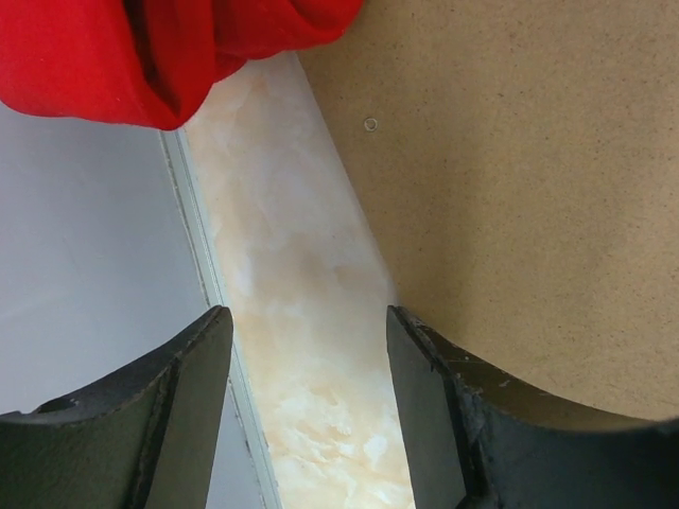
I want to know how far point <375, 186> is from the camera. Tell me briefly.
The z-distance from the camera to point <375, 186> is 135mm.
Depth to point <242, 446>, please. Tell me briefly.
From the lens, point <242, 446> is about 212mm away.
So how far is point <145, 445> from point <273, 249>? Tell me briefly.
The distance from point <145, 445> to point <273, 249> is 96mm.
